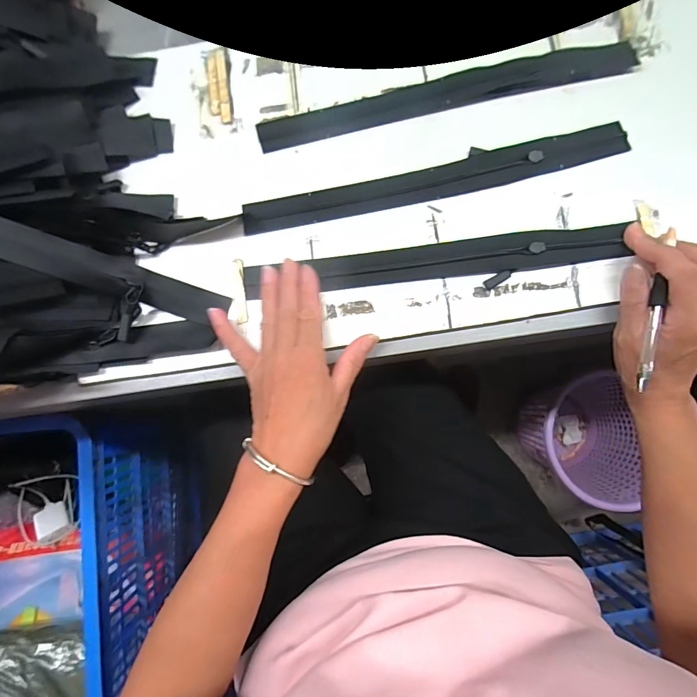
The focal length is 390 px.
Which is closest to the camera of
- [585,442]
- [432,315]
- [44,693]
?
[432,315]

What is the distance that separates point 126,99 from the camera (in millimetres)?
366

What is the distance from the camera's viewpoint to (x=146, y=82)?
372 millimetres

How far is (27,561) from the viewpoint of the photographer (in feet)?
2.060

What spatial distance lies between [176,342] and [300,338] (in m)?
0.117

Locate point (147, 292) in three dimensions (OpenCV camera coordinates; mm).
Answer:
(-172, -49, 331)

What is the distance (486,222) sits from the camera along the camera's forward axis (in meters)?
0.349

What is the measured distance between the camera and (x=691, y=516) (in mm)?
317

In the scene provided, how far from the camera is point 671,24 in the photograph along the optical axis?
416mm

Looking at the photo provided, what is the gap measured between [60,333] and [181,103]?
242mm

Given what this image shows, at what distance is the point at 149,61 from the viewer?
0.379 meters

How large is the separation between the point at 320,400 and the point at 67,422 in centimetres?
38.5

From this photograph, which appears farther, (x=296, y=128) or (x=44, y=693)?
(x=44, y=693)

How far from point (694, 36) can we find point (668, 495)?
18.40 inches

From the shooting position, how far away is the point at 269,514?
29.3 centimetres

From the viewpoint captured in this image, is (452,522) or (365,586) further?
(452,522)

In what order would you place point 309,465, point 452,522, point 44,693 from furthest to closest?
point 44,693, point 452,522, point 309,465

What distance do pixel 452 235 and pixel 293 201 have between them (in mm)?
149

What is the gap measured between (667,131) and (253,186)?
18.93 inches

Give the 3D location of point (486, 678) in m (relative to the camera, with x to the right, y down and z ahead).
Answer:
(0.083, 0.199, 0.232)

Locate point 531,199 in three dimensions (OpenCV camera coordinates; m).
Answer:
(0.166, -0.135, 0.349)

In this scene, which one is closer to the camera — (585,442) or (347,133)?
(347,133)

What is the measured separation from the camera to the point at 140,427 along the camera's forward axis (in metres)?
0.609
